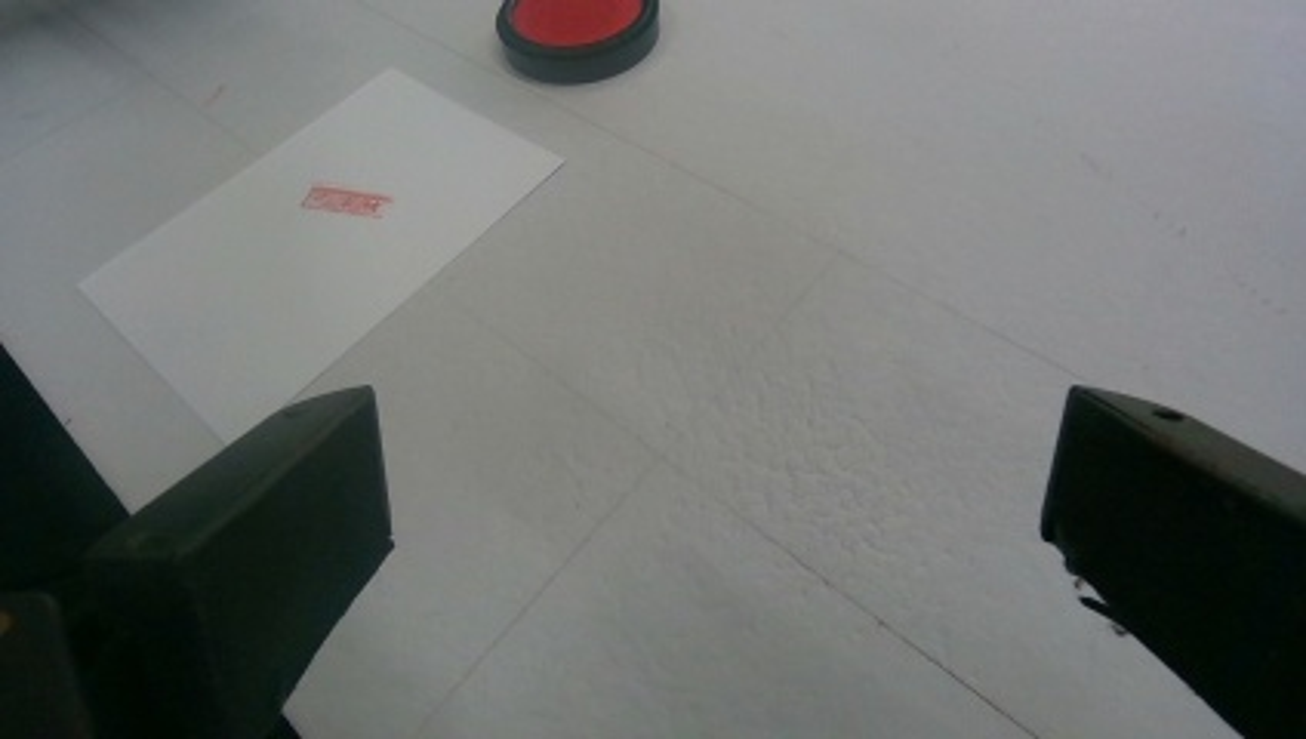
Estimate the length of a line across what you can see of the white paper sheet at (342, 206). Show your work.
True size ~ 14.5 cm
Edge pixels: (154, 368), (458, 107)
Apparent size = sqrt((458 - 154)**2 + (368 - 107)**2) = 401 px
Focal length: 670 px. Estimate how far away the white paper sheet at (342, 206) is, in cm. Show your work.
Distance = focal length * true size / apparent size = 670 * 14.5 / 401 = 24.2 cm
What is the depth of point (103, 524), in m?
0.189
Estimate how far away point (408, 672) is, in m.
0.162
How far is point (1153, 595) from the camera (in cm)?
7.5
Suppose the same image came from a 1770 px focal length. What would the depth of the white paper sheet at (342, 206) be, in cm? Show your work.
Distance = focal length * true size / apparent size = 1770 * 14.5 / 401 = 64.0 cm
